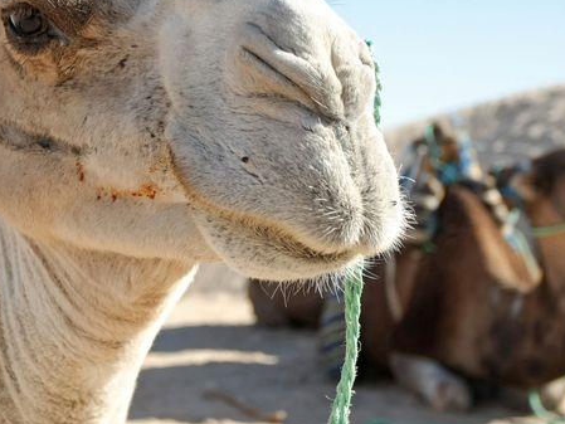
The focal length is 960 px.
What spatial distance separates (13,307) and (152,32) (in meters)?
0.59

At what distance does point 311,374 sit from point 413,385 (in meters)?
1.36

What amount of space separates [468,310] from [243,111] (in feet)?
22.6

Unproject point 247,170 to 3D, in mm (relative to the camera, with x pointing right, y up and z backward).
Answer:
(-45, 53, -1217)

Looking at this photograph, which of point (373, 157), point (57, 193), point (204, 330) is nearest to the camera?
point (373, 157)

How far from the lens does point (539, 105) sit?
21.4 meters

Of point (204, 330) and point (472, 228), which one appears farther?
point (204, 330)

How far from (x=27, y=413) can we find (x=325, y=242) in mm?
708

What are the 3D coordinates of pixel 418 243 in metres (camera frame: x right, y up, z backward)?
(1.13, -0.26, -8.36)

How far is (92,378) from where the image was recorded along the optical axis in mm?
1598

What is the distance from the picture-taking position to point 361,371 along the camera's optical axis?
30.0ft

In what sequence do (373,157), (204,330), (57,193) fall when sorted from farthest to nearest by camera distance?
1. (204,330)
2. (57,193)
3. (373,157)

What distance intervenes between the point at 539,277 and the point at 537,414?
1022mm

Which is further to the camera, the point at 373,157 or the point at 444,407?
the point at 444,407

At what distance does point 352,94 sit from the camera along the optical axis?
4.07ft

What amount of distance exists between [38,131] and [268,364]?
853cm

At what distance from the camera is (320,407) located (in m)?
7.96

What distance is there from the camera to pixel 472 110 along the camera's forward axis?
23525mm

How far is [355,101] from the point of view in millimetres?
1242

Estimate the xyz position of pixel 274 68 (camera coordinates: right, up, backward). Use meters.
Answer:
(-0.01, 0.18, -1.20)

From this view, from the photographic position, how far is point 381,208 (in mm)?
1247

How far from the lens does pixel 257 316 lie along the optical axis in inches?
484

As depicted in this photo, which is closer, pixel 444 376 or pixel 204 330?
pixel 444 376
